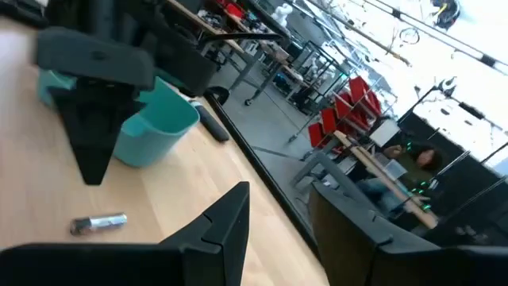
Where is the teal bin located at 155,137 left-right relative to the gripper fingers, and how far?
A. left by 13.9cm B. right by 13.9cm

A. left by 13.9cm

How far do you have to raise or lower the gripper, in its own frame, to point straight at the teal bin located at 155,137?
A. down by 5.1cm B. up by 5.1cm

A. down by 5.1cm

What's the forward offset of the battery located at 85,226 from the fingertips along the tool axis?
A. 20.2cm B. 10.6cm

B. 10.6cm

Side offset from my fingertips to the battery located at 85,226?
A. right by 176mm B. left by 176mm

B. left by 176mm

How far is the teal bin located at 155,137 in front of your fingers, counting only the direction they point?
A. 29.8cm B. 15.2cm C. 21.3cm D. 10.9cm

C. 21.3cm

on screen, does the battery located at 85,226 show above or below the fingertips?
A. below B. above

A. below

